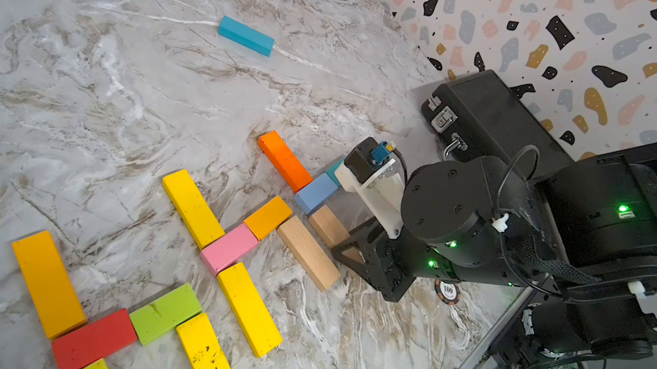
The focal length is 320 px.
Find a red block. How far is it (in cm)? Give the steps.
Position in the image: (104, 336)
Edge pixels: (84, 325), (101, 357)
Size in the image = √((101 - 84)² + (357 - 325)²) = 36 px
Actual size ≈ 3.0 cm
Distance from the camera = focal length · actual size / size in the image = 320 · 3.0 / 36 = 26.7 cm
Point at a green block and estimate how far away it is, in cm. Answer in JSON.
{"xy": [155, 318], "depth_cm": 30.3}
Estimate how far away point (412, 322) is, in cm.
41.1
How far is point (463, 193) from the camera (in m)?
0.216
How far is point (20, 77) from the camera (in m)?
0.379
